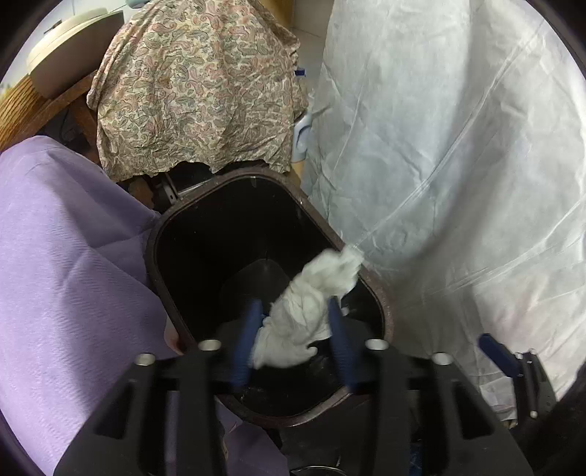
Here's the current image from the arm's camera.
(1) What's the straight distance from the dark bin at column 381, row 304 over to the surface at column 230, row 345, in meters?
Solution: 0.194 m
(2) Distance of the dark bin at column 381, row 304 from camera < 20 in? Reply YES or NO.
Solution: YES
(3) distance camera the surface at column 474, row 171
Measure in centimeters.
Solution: 19.0 cm
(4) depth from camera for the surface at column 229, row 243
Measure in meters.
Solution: 0.377 m
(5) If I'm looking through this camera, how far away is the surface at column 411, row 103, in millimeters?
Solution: 225 mm
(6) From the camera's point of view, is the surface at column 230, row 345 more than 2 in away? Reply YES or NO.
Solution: YES
